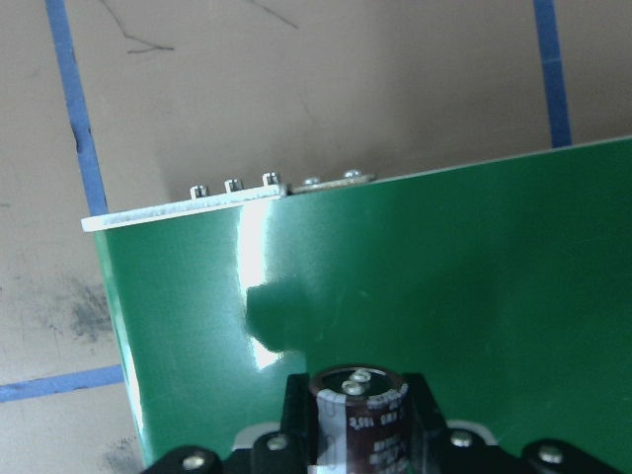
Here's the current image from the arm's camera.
1. the depth at point (87, 122), in millimeters?
approx. 241 mm
2. depth of point (51, 414)
(in millimeters)
approx. 258 mm
3. I'm trying to figure out if point (537, 237) or point (455, 27) is closer to the camera. Which?
point (537, 237)
4. I wonder if point (489, 94) is further away from the camera than point (324, 291). Yes or no?
yes
5. From this vantage point, how far off is point (309, 191), in millimeters?
approx. 172 mm
